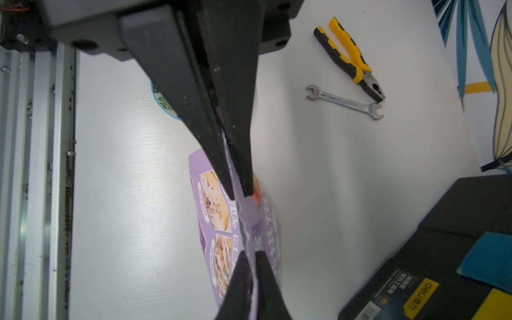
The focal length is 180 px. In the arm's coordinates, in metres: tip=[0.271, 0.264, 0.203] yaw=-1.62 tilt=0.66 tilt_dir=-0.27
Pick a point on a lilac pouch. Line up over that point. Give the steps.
Lilac pouch: at (228, 220)
Where the gripper would land: (232, 214)
Error right in the picture ≈ -0.012 m
Error up in the picture ≈ 0.015 m, after correcting for the viewing angle (in raw pixels, the point is below the landing spot)
Picture right, in the arm's axes = (cos(yaw), sin(yaw)) = (cos(-1.62), sin(-1.62)) = (-0.049, -0.999)
Picture up, in the arm's axes = (-sin(yaw), cos(yaw)) = (0.999, -0.049)
Move = error right * picture right + error up * picture up = -0.012 * (-0.049, -0.999) + 0.015 * (0.999, -0.049) = (0.016, 0.011) m
New position = tip + move = (0.271, 0.264) + (0.016, 0.011) = (0.287, 0.275) m
Length of the move = sqrt(0.016^2 + 0.011^2) = 0.019 m
Lined up already (within 0.02 m)? 0.019 < 0.02, so yes
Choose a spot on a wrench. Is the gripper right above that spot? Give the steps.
Wrench: at (368, 109)
Where the gripper would land: (232, 214)
Error right in the picture ≈ 0.247 m
Error up in the picture ≈ 0.175 m
Picture right, in the arm's axes = (cos(yaw), sin(yaw)) = (cos(-1.62), sin(-1.62)) = (-0.049, -0.999)
Picture up, in the arm's axes = (-sin(yaw), cos(yaw)) = (0.999, -0.049)
Move = error right * picture right + error up * picture up = 0.247 * (-0.049, -0.999) + 0.175 * (0.999, -0.049) = (0.163, -0.255) m
New position = tip + move = (0.271, 0.264) + (0.163, -0.255) = (0.434, 0.009) m
Length of the move = sqrt(0.163^2 + (-0.255)^2) = 0.303 m
Lined up (within 0.02 m)? 0.303 >= 0.02, so no
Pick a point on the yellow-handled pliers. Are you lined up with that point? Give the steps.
Yellow-handled pliers: at (356, 68)
Where the gripper would land: (232, 214)
Error right in the picture ≈ 0.218 m
Error up in the picture ≈ 0.242 m
Picture right, in the arm's axes = (cos(yaw), sin(yaw)) = (cos(-1.62), sin(-1.62)) = (-0.049, -0.999)
Picture up, in the arm's axes = (-sin(yaw), cos(yaw)) = (0.999, -0.049)
Move = error right * picture right + error up * picture up = 0.218 * (-0.049, -0.999) + 0.242 * (0.999, -0.049) = (0.231, -0.230) m
New position = tip + move = (0.271, 0.264) + (0.231, -0.230) = (0.502, 0.034) m
Length of the move = sqrt(0.231^2 + (-0.230)^2) = 0.326 m
Lined up (within 0.02 m)? 0.326 >= 0.02, so no
